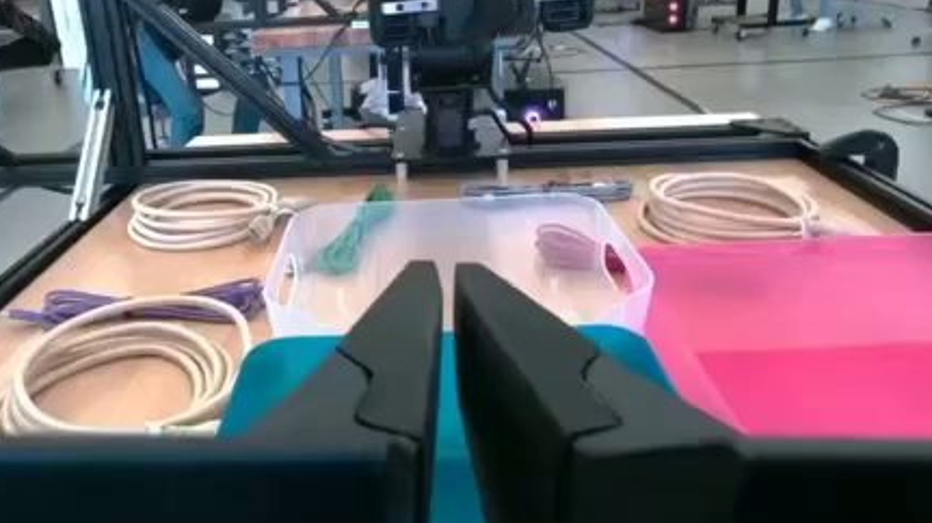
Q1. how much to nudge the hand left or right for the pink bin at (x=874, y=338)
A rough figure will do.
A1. 283 millimeters right.

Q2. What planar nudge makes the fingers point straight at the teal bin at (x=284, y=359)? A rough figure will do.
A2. 59 millimeters left, 148 millimeters down.

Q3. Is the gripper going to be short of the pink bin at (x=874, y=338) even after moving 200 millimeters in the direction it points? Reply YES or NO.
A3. YES.

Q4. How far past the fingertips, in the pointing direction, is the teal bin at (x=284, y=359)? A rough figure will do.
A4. About 190 millimeters.

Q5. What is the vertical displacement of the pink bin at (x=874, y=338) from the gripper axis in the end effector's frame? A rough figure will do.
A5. 183 millimeters down.

